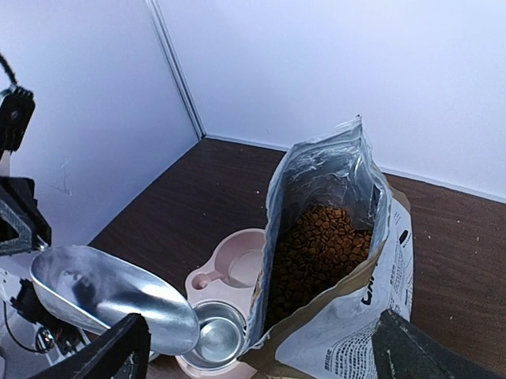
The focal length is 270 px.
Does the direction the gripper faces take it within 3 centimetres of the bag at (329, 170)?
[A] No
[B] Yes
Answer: A
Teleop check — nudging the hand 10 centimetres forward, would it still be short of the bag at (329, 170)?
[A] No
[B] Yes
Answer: B
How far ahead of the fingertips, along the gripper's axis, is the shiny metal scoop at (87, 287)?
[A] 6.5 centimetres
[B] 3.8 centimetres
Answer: B
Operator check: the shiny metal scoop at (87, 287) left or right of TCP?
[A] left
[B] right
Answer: A
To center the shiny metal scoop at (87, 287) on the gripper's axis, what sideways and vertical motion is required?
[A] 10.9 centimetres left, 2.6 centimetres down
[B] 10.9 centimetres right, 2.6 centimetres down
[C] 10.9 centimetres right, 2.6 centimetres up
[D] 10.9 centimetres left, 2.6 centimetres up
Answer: A
